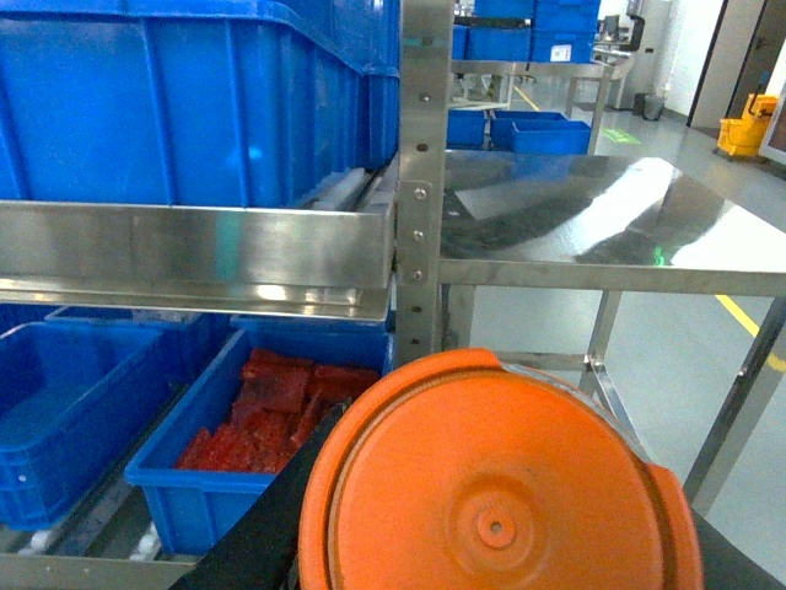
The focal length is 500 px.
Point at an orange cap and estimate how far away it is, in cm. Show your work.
Position in the image: (496, 487)
Opposite edges: (313, 468), (667, 468)
Span in pixels = 667 - 313 = 354 px
True span ≈ 4.9 cm
Depth = focal length × true span / span in pixels = 500 × 4.9 / 354 = 6.9 cm
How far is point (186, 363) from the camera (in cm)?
115.3
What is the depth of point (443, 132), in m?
0.507
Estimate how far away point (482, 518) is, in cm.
6.5
